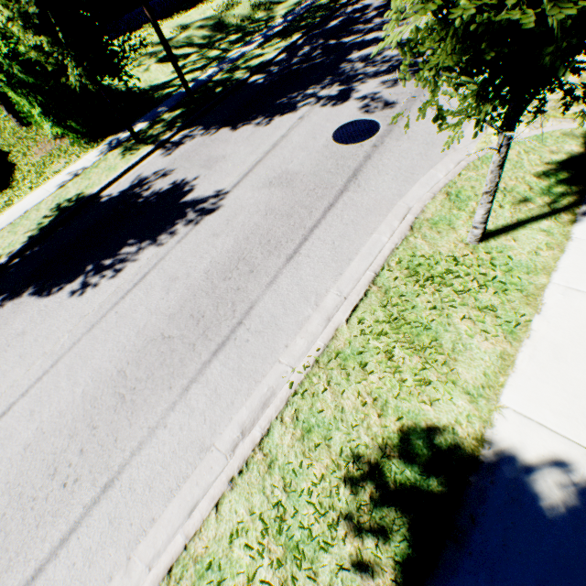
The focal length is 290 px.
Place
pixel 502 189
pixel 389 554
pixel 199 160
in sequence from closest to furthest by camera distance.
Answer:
pixel 389 554, pixel 502 189, pixel 199 160

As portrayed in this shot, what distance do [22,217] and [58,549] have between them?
9.83 m

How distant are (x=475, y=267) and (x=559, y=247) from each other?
42.8 inches

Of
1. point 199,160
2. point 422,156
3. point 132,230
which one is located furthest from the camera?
point 199,160

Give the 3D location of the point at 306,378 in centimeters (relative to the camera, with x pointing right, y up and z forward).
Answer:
(17, -111, 379)

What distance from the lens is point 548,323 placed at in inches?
134

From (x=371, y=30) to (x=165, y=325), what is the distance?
41.7 feet

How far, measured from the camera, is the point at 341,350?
3.88 meters

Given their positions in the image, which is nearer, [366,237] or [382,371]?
[382,371]

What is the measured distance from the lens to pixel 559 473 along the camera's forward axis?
2.65 m

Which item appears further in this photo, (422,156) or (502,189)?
(422,156)

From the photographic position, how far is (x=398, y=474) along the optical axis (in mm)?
2959

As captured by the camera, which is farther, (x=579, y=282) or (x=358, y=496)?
(x=579, y=282)

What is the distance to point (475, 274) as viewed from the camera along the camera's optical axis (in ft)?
12.9

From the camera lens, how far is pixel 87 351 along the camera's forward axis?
17.3 ft

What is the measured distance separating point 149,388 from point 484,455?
172 inches

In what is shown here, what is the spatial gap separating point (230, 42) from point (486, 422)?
19.5m

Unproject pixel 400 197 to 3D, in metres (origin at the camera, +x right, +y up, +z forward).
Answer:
(1.98, 1.76, 5.39)

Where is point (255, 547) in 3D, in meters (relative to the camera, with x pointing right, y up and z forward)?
(-0.37, -2.55, 2.94)

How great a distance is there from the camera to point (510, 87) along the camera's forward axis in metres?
2.66

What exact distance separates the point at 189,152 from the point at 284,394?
8.26 meters

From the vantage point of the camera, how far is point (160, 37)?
9531 millimetres

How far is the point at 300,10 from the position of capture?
1491 cm
